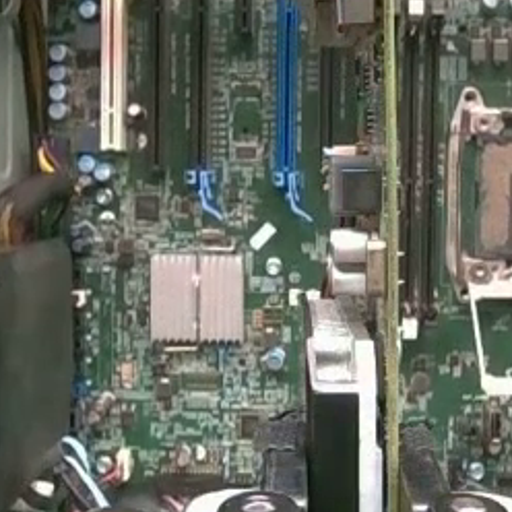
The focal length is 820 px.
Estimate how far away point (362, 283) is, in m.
0.145
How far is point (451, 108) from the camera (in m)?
0.389
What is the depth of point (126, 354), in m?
0.396
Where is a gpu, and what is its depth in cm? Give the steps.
Location: (337, 480)
Edge pixels: (308, 481), (382, 481)
Apparent size = 382 - 308 = 74 px
True size ≈ 1.1 cm
Distance from the camera = focal length × true size / apparent size = 820 × 1.1 / 74 = 12.2 cm
